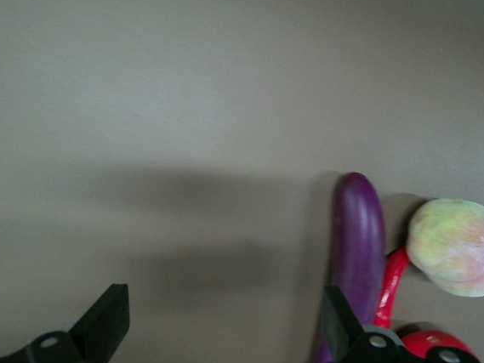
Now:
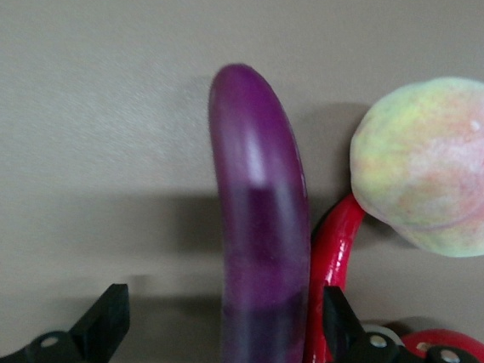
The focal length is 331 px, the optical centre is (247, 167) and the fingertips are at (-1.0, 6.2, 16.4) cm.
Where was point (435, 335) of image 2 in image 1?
[433, 334]
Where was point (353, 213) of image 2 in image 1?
[403, 261]
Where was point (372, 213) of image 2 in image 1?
[416, 265]
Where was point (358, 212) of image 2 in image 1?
[406, 260]
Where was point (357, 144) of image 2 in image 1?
[416, 228]
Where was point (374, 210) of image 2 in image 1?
[419, 264]
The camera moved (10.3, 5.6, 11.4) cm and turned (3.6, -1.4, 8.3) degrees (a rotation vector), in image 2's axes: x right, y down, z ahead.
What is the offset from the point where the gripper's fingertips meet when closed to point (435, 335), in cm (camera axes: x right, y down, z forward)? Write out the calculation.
In image 1: (433, 334)
Lens distortion: small, but the parallax is too slight for a reliable depth
Estimated depth ≈ 16.2 cm
Right of the camera = (x - centre x) × depth / focal length = (435 - 247) × 16.2 / 331 = 9.2 cm
Down from the camera = (y - centre y) × depth / focal length = (335 - 167) × 16.2 / 331 = 8.2 cm
Offset = (right, down, depth) - fingertips = (9.2, 8.2, 16.2) - (-1.0, 6.2, 16.4) = (10.2, 2.0, -0.2) cm
Would closing now pinch that exact spot? no
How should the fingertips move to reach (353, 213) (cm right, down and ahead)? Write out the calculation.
In image 1: (403, 261)
Lens distortion: small
Corrected for the turn = (403, 261) rotated by (-3.6, 1.4, -8.3) degrees = (430, 260)
Shift in x = 430 - 353 = 77 px
Pixels from centre = 430 - 247 = 183 px
Depth = (focal length × move right - pixels from centre × move ahead) / shift = (331 × 10.3 - 183 × 11.4) / 77 = (3409.3 - 2086.2) / 77 = 1323.1 / 77 = 17.2 cm
Right of the camera = (x - centre x) × depth / focal length = (353 - 247) × 17.2 / 331 = 5.5 cm
Down from the camera = (y - centre y) × depth / focal length = (213 - 167) × 17.2 / 331 = 2.4 cm
Offset = (right, down, depth) - fingertips = (5.5, 2.4, 17.2) - (-1.0, 6.2, 16.4) = (6.5, -3.8, 0.8) cm
Would closing now pinch that exact spot? no
